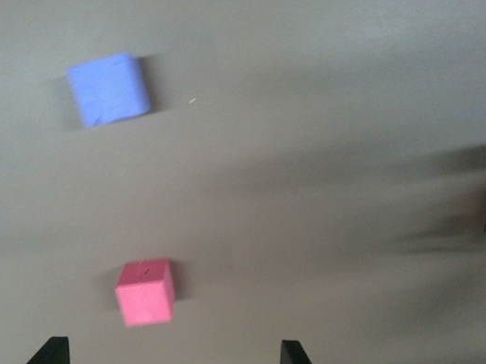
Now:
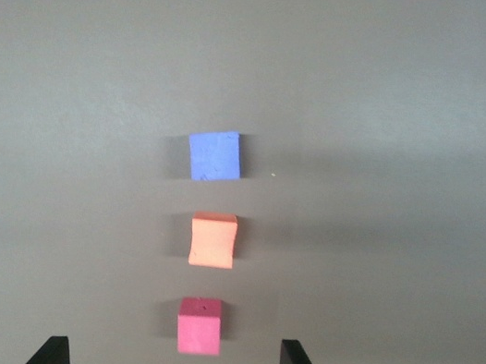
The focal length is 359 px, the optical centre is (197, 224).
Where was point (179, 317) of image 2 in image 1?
[119, 288]
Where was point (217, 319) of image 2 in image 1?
[163, 281]
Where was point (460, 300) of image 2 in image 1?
[435, 208]
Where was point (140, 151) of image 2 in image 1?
[27, 104]
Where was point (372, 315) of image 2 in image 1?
[339, 243]
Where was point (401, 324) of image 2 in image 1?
[372, 247]
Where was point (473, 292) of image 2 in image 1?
[448, 195]
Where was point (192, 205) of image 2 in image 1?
[103, 159]
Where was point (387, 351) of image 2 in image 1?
[361, 278]
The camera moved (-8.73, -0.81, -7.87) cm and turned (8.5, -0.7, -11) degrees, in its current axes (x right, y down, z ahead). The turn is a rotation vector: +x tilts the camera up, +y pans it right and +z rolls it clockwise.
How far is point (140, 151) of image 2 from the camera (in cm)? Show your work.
Match in image 1: (27, 104)
Lens distortion: small
Without the rotation = (27, 104) rotated by (-8.5, 0.7, 11) degrees = (59, 133)
Parallax in x = 59 - 140 = -81 px
Pixels from centre = 59 - 197 = -138 px
Depth = (focal length * move right - pixels from centre * move ahead) / parallax = (359 * (-8.73) - (-138) * (-7.87)) / (-81) = (-3134.07 - 1086.06) / (-81) = -4220.13 / (-81) = 52.1 cm
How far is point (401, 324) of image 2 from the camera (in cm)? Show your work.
Match in image 1: (372, 247)
Lens distortion: small
Without the rotation = (372, 247) rotated by (-8.5, 0.7, 11) degrees = (369, 336)
Parallax in x = 369 - 401 = -32 px
Pixels from centre = 369 - 197 = 172 px
Depth = (focal length * move right - pixels from centre * move ahead) / parallax = (359 * (-8.73) - 172 * (-7.87)) / (-32) = (-3134.07 - (-1353.64)) / (-32) = -1780.43 / (-32) = 55.6 cm
